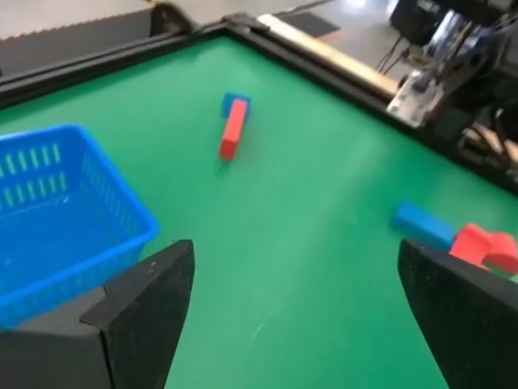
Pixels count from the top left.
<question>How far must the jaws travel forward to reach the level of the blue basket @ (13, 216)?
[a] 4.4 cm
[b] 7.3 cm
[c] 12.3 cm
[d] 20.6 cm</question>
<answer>[c]</answer>
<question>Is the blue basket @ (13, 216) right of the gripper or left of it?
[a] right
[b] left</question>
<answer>[b]</answer>
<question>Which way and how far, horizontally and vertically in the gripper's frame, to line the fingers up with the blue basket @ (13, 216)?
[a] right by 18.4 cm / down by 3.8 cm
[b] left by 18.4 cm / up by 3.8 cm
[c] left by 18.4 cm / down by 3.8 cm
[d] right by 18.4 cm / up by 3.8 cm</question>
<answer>[c]</answer>
